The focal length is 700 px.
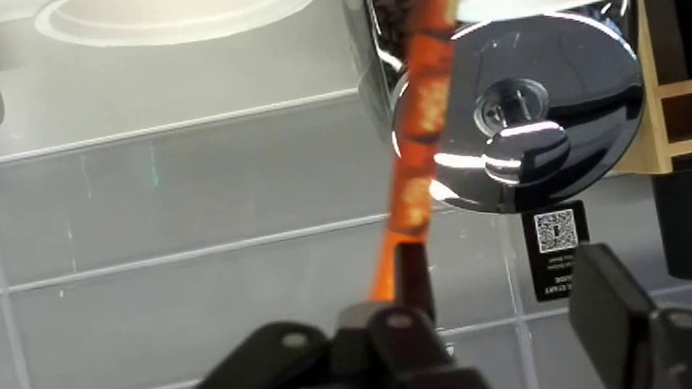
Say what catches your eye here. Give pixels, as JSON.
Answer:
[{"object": "packet", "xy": [428, 80]}]

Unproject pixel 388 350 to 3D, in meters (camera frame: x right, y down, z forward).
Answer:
(0.006, 0.023, 0.101)

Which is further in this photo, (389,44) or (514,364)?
(514,364)

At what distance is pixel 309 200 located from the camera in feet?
1.705

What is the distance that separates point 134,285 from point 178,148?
109 mm

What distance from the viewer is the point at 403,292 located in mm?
137

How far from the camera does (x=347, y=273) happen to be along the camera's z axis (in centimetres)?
52.2

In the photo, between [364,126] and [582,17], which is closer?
[582,17]

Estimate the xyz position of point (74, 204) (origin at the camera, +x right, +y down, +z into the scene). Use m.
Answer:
(-0.202, 0.008, 0.531)

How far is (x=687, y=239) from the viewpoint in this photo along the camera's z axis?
1.409 feet

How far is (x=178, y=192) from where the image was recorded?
52.6 centimetres

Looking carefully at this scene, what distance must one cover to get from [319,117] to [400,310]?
1.321 feet

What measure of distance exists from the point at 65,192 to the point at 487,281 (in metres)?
0.322

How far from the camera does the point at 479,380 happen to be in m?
0.093

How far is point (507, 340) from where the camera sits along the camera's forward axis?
51.8 cm

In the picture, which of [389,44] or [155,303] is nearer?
[389,44]

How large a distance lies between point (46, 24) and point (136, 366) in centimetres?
26.5

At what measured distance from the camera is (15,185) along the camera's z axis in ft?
1.749
